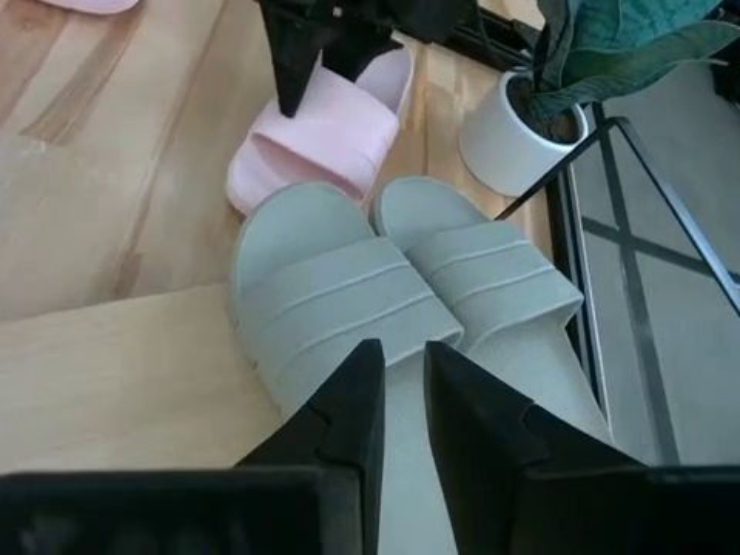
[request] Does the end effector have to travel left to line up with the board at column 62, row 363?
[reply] Yes.
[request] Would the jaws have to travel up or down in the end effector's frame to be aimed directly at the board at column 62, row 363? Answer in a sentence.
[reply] In the gripper's frame, the vertical direction toward the board at column 62, row 363 is down.
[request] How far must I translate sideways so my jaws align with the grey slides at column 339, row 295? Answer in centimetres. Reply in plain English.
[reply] For the grey slides at column 339, row 295: 2.5 centimeters to the left.
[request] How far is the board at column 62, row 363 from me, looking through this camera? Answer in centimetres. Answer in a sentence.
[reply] The camera is 24.3 centimeters from the board at column 62, row 363.
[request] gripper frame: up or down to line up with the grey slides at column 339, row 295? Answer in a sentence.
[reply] To aim directly at the grey slides at column 339, row 295, the end effector must shift, in its own frame, down.
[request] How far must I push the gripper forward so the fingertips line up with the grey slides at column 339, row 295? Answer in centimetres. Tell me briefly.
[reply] About 13.9 centimeters.
